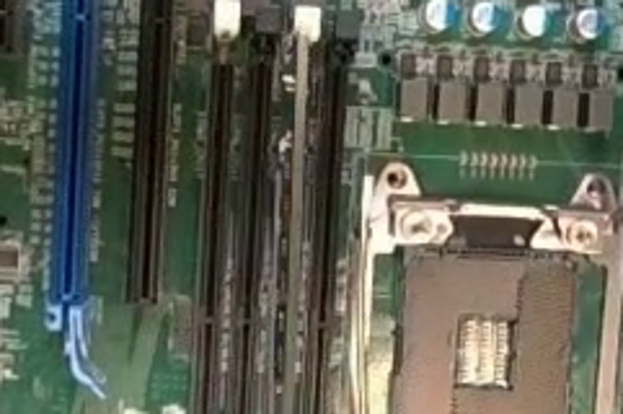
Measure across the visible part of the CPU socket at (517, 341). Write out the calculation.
True size: about 7.4 cm
Opposite edges: (360, 329), (617, 349)
Apparent size = sqrt((617 - 360)^2 + (349 - 329)^2) = 258 px
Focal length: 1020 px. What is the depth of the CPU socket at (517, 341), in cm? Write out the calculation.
Distance = focal length * true size / apparent size = 1020 * 7.4 / 258 = 29.3 cm
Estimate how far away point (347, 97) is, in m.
0.28
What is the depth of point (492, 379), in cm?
28.4
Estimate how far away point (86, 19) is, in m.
0.27
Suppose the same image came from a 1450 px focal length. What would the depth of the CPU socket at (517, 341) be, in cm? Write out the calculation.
Distance = focal length * true size / apparent size = 1450 * 7.4 / 258 = 41.6 cm
